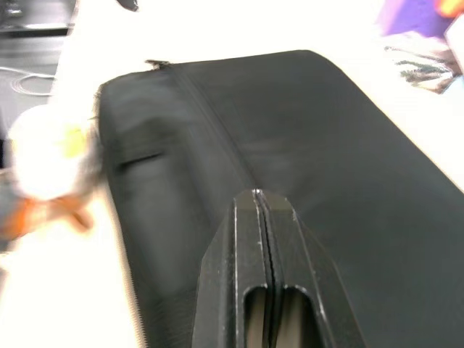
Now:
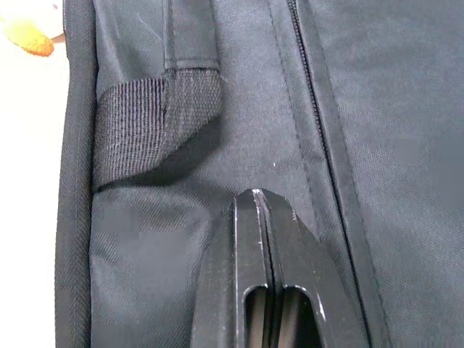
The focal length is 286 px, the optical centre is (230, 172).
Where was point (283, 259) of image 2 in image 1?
on the gripper
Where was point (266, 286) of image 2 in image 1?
on the gripper
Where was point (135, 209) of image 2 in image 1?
[165, 250]
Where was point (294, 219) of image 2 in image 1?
on the gripper
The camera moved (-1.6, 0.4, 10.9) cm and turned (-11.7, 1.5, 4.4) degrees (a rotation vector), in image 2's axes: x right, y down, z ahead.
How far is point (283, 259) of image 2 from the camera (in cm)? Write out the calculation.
In image 1: it moves with the camera, so can't triangulate
Depth by eye ≈ 6.4 cm
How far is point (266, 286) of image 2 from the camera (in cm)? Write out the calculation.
In image 1: it moves with the camera, so can't triangulate
Depth by eye ≈ 5.9 cm
